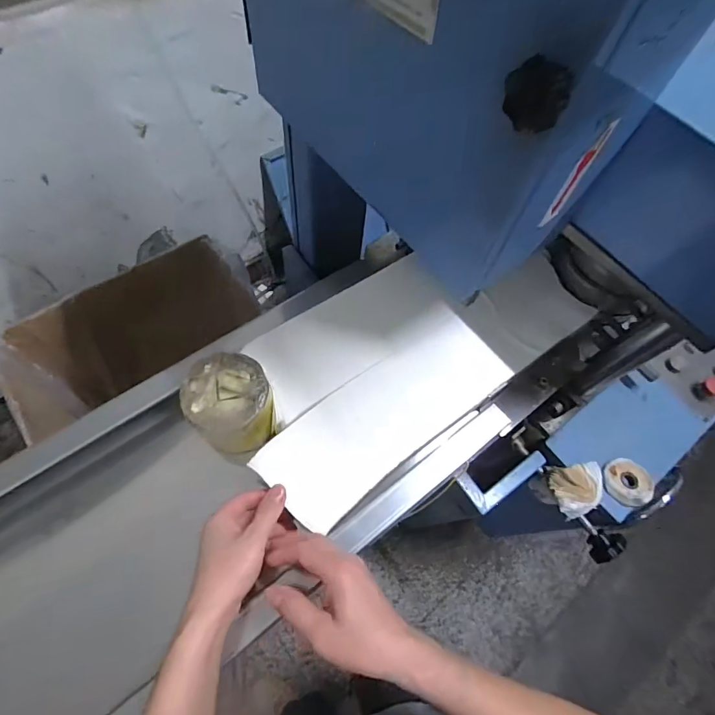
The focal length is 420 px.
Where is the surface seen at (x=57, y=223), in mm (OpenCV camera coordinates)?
(-718, -322, 1003)

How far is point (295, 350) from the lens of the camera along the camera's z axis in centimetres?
52.9

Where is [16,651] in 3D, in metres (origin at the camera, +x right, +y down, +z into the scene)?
(-1.199, 1.033, 1.474)

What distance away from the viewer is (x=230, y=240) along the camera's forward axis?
4.446 feet

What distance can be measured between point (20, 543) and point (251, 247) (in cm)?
142.1

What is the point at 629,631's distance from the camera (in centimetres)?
117.7

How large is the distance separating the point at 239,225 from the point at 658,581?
1598mm

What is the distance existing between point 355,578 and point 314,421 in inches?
7.83

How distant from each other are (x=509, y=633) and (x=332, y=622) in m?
1.09

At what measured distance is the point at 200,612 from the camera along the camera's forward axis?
34.4 cm

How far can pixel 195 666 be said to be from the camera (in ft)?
1.07

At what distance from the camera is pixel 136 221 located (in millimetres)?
1116

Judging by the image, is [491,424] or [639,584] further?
[639,584]

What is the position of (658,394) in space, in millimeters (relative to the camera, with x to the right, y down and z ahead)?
(519, 63, 721)

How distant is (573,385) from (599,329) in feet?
0.30

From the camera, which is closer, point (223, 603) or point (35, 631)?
point (223, 603)

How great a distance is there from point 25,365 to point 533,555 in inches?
53.09

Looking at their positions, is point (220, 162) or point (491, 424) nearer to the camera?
point (491, 424)

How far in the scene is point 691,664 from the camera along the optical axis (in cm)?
108.1

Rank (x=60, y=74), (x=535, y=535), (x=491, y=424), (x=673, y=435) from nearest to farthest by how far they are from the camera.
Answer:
(x=491, y=424), (x=673, y=435), (x=60, y=74), (x=535, y=535)

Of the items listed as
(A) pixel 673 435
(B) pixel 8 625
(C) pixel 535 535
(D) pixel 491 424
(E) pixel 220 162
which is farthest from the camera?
(B) pixel 8 625

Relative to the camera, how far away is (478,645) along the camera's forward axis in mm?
1156

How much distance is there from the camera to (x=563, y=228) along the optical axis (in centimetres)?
47.1
